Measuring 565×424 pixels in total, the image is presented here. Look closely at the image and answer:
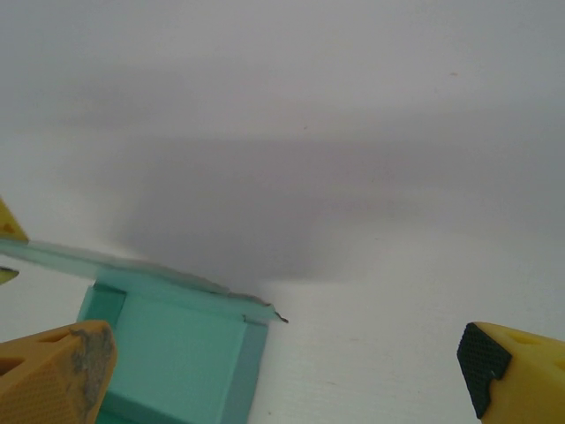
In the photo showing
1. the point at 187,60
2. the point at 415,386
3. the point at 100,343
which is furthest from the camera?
the point at 187,60

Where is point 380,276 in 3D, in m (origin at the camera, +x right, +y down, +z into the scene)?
(0.074, 0.051, 0.267)

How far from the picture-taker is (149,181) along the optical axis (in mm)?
361

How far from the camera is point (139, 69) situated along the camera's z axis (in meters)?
0.420

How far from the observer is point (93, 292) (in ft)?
0.991

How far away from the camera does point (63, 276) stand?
354 mm

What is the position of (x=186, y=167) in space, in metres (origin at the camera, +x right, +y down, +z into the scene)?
(-0.100, -0.045, 0.353)

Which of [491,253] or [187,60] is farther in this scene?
[187,60]

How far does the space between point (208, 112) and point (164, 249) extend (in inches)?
5.93

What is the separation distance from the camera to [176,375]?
0.288 metres

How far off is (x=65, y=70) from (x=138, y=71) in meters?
0.125

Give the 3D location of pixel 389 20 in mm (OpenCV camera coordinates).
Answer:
(104, -189, 339)

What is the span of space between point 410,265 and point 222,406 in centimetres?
17.1

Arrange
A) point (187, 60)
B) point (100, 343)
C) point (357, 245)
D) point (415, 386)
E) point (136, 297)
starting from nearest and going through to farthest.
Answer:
point (100, 343)
point (415, 386)
point (357, 245)
point (136, 297)
point (187, 60)

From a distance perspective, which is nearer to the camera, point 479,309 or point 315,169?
point 479,309

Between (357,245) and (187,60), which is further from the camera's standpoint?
(187,60)

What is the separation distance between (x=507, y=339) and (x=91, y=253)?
0.371m

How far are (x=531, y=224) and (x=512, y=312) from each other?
0.214 feet

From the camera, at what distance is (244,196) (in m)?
0.323

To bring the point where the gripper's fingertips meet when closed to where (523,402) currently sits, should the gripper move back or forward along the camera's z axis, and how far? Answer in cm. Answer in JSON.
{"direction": "back", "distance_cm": 2.3}

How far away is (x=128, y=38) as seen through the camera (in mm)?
445

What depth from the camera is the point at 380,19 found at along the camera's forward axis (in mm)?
342

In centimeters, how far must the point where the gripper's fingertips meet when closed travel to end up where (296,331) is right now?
18.8

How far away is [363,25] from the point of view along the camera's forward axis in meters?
0.346

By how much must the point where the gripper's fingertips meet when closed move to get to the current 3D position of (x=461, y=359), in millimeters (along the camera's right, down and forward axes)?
(48, 5, 1)

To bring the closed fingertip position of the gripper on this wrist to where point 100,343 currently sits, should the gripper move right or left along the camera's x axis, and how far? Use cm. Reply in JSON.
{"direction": "left", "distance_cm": 4.9}

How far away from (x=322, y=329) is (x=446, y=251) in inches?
4.37
